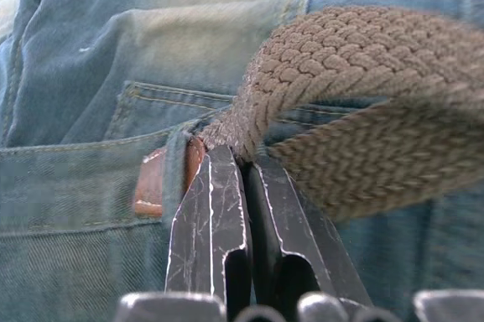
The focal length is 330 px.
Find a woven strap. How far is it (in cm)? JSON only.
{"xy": [408, 149], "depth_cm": 8.8}
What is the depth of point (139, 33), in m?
0.188
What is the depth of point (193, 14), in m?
0.179
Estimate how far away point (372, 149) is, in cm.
9.3
